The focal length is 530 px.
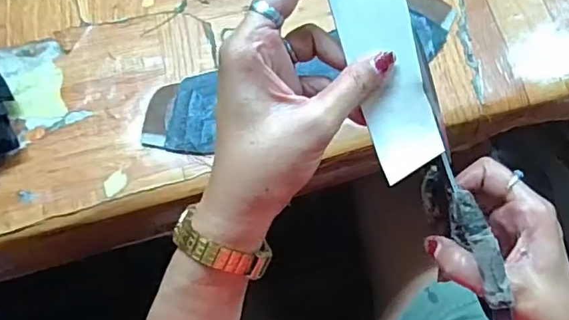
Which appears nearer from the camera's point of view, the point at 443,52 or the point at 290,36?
the point at 290,36

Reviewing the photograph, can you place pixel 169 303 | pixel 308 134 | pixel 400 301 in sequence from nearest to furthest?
pixel 308 134 < pixel 169 303 < pixel 400 301

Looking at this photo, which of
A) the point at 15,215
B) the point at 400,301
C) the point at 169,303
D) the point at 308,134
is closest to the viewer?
the point at 308,134

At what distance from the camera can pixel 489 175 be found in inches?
12.97

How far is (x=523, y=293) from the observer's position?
29.8cm

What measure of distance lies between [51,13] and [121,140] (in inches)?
5.73

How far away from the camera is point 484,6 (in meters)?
0.44

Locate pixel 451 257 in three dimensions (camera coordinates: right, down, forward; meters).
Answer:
(0.099, 0.057, 0.311)

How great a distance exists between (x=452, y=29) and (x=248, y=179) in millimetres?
262

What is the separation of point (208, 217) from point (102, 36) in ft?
0.84

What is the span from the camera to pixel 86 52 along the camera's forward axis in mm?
461

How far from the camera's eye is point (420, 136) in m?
0.30

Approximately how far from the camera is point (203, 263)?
0.28m

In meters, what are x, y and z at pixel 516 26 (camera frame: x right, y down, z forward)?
(0.201, -0.115, 0.429)

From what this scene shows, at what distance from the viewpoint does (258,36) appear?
10.53 inches

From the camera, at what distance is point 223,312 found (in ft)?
0.99

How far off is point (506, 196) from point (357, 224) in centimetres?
32.8

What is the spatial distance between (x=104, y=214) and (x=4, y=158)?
0.290 ft

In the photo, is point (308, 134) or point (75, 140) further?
point (75, 140)

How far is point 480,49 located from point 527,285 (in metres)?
0.21

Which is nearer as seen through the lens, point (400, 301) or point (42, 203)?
point (42, 203)

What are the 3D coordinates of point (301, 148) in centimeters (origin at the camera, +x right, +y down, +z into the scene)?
(0.9, -0.6, 26.7)

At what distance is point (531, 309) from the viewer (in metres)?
0.30
